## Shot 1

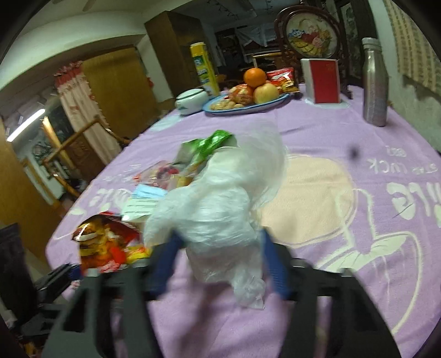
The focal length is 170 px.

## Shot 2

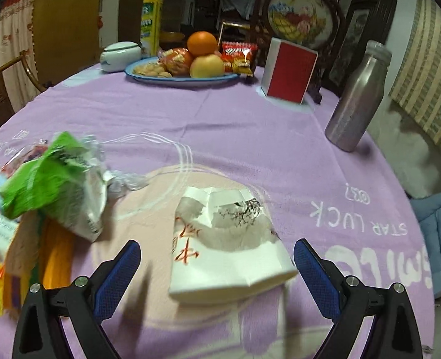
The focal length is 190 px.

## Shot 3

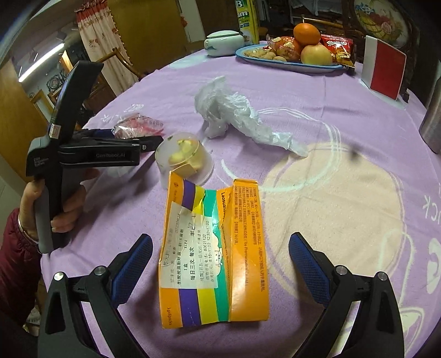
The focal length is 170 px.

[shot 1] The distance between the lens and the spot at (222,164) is 0.12 m.
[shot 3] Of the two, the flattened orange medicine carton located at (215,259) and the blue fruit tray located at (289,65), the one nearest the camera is the flattened orange medicine carton.
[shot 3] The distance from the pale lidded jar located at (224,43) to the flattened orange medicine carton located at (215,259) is 0.57 m.
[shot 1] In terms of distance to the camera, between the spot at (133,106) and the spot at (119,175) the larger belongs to the spot at (133,106).
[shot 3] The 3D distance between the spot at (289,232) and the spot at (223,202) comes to 0.06 m.
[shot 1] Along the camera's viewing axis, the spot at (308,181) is 0.20 m out.
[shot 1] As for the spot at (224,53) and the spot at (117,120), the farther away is the spot at (224,53).
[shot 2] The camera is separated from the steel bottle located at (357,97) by 0.24 m.
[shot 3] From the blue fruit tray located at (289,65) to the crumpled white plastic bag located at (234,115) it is 0.27 m.
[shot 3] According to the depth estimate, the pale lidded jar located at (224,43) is 0.39 m from the camera.
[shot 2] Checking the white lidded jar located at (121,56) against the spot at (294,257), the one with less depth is the spot at (294,257).
